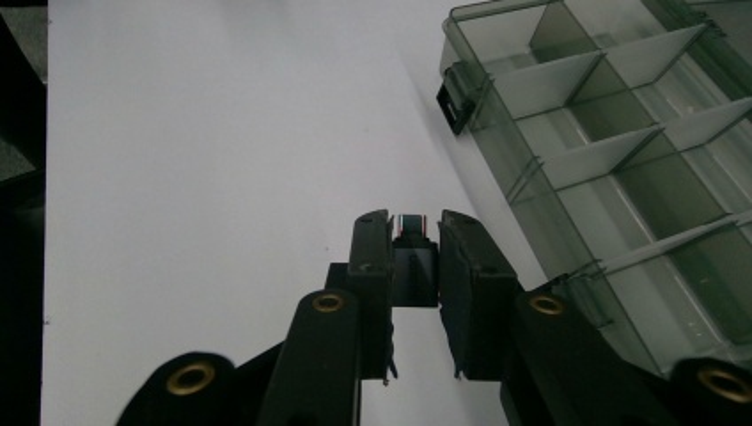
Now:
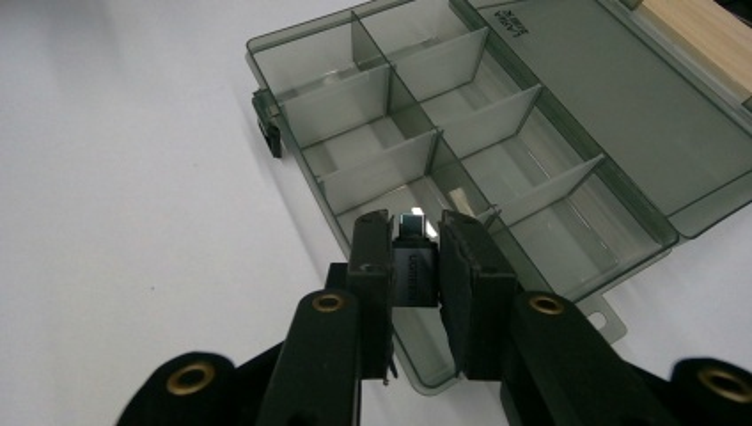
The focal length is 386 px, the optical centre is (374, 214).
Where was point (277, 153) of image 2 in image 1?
[460, 128]
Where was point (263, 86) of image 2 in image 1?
[465, 57]
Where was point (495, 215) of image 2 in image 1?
[731, 224]
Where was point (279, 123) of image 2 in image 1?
[480, 97]
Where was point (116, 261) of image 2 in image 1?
[289, 214]
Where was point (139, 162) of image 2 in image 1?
[309, 118]
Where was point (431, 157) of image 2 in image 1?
[631, 155]
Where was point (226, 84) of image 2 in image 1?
[394, 52]
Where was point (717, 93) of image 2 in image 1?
out of view
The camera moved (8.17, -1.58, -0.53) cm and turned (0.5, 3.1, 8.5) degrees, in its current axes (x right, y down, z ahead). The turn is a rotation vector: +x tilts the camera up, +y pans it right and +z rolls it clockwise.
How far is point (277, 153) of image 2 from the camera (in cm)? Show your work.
Match in image 1: (460, 128)
Lens distortion: small
Corrected for the turn = (460, 128) rotated by (-0.5, -3.1, -8.5) degrees = (425, 122)
Shift in x = 425 - 277 = 148 px
Pixels from centre = 425 - 374 = 51 px
Depth = (focal length * move right - pixels from centre * move ahead) / shift = (386 * 8.17 - 51 * (-0.53)) / 148 = (3153.62 - (-27.03)) / 148 = 3180.65 / 148 = 21.5 cm
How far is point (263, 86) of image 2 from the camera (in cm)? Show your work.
Match in image 1: (465, 57)
Lens distortion: small
Corrected for the turn = (465, 57) rotated by (-0.5, -3.1, -8.5) degrees = (419, 52)
Shift in x = 419 - 263 = 156 px
Pixels from centre = 419 - 374 = 45 px
Depth = (focal length * move right - pixels from centre * move ahead) / shift = (386 * 8.17 - 45 * (-0.53)) / 156 = (3153.62 - (-23.85)) / 156 = 3177.47 / 156 = 20.4 cm
